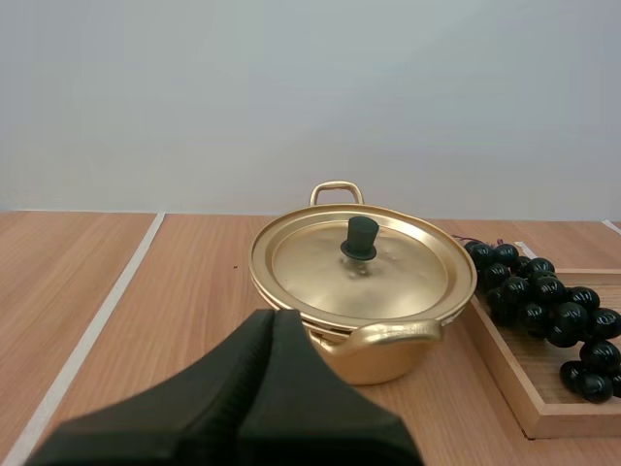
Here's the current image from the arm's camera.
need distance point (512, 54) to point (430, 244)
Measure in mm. 255 mm
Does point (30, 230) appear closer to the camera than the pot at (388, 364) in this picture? no
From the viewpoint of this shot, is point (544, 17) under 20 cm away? no
